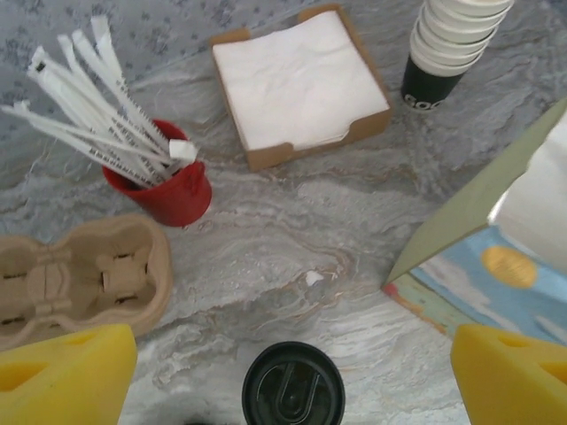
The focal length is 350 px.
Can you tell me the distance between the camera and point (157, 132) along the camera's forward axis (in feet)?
1.320

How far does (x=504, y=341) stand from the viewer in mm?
78

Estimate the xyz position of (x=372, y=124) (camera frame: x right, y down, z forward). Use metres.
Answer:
(0.117, -0.122, 0.478)

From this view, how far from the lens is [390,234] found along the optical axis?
0.458m

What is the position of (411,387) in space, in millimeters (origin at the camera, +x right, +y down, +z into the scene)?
(141, 199, 394)

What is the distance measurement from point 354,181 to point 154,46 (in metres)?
0.384

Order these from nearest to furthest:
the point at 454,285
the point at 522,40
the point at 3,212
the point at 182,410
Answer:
the point at 454,285, the point at 182,410, the point at 3,212, the point at 522,40

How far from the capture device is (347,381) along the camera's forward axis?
1.310 ft

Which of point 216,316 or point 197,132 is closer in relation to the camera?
point 216,316

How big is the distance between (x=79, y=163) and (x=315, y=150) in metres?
0.352

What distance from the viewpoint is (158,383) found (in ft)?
1.333

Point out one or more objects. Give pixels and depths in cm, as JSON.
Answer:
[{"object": "moulded cup carrier", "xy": [80, 279], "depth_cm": 32.9}]

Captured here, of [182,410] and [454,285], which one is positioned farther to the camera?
[182,410]

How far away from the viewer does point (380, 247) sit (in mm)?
452

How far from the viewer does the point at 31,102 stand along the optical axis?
1.724ft

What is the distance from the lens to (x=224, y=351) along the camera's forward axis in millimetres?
416

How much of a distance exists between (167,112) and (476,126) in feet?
1.531

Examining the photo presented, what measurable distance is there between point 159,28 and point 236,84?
0.522ft
